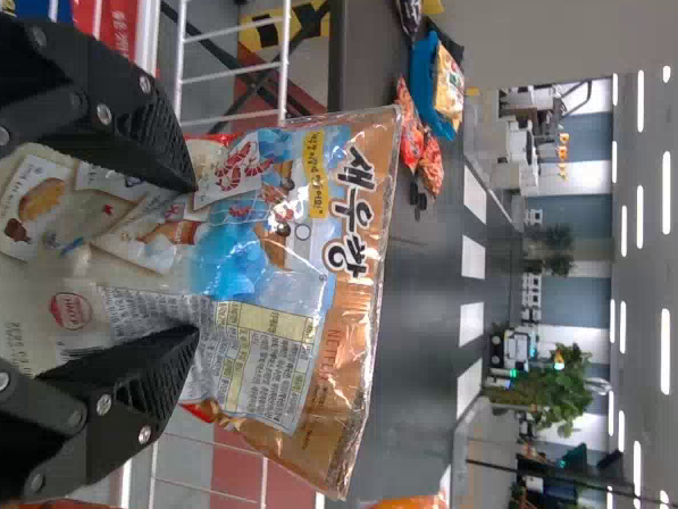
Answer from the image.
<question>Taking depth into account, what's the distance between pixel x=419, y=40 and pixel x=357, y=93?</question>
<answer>Pixel x=357, y=93 lies at a distance from pixel x=419, y=40 of about 0.494 m.</answer>
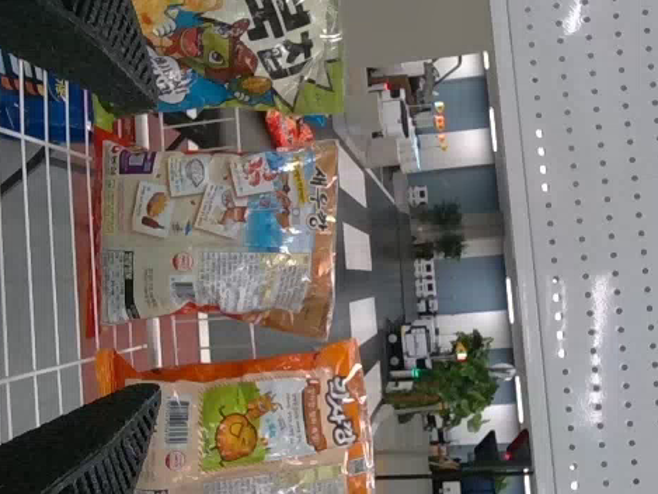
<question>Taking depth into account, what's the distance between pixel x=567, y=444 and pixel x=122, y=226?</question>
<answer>Pixel x=122, y=226 lies at a distance from pixel x=567, y=444 of about 0.401 m.</answer>
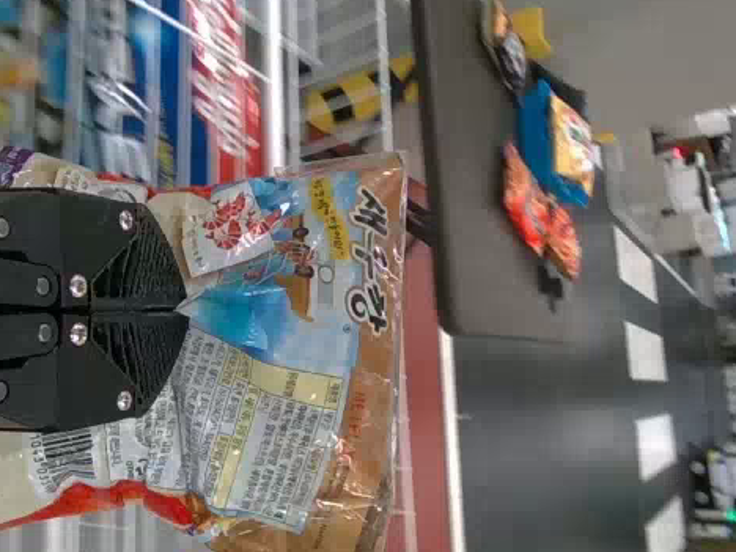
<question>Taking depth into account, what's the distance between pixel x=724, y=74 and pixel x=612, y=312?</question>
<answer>Pixel x=612, y=312 lies at a distance from pixel x=724, y=74 of about 3.773 m.</answer>
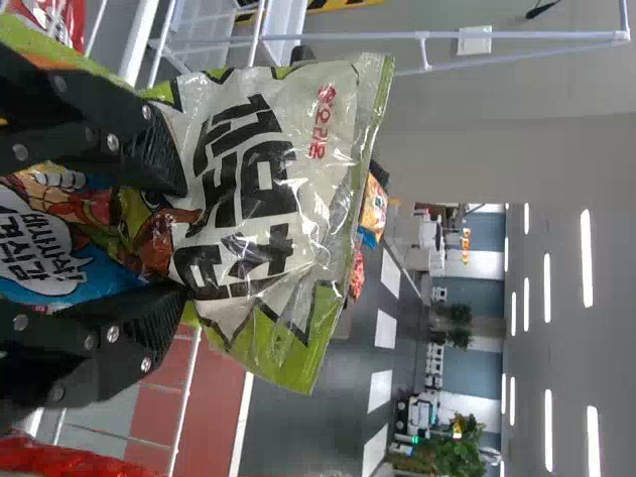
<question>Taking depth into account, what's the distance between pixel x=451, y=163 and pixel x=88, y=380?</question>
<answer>Pixel x=88, y=380 lies at a distance from pixel x=451, y=163 of about 1.695 m.</answer>
